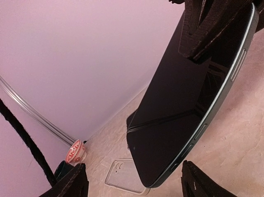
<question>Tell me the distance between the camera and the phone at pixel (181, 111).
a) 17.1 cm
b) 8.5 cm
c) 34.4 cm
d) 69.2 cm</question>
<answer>b</answer>
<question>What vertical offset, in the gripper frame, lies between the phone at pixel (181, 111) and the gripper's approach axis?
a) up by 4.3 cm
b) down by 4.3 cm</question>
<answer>a</answer>
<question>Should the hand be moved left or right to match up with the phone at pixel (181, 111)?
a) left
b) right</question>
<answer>b</answer>
